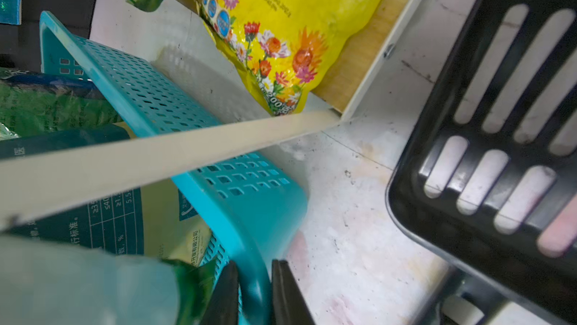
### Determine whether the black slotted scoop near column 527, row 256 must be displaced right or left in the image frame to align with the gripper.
left

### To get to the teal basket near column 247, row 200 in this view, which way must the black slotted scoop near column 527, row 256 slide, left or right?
left

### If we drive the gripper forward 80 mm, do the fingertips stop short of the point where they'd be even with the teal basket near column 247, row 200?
No

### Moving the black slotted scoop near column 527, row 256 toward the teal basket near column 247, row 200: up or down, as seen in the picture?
up

